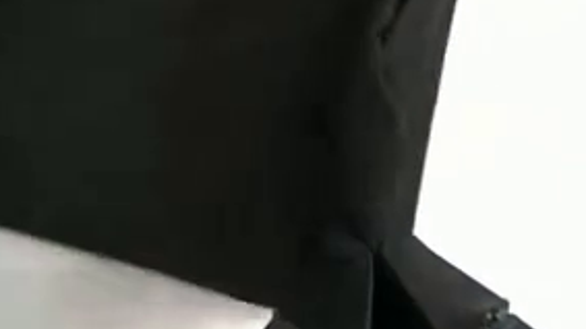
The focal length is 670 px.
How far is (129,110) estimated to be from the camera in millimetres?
108

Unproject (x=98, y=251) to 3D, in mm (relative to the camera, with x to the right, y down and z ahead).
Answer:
(-30, 13, 103)

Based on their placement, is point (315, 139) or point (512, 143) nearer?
point (315, 139)

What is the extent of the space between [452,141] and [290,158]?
0.050m

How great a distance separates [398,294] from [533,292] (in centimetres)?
10.6

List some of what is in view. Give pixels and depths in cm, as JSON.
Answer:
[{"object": "towel", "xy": [110, 1], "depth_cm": 10.7}]

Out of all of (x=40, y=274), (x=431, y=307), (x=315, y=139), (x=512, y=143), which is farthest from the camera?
(x=512, y=143)

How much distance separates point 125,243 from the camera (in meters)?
0.106

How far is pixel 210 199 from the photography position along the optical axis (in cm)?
11.5

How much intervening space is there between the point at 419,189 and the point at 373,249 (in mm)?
56

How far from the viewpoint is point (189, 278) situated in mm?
112

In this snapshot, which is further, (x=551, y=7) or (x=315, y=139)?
(x=551, y=7)

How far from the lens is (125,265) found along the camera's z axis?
0.105 meters

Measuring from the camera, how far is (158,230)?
4.29 inches

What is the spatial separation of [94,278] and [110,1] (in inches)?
1.72

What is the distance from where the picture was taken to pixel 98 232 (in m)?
0.103

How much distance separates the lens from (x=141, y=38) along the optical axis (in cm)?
11.0

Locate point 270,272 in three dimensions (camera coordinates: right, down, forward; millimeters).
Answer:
(-4, 19, 120)
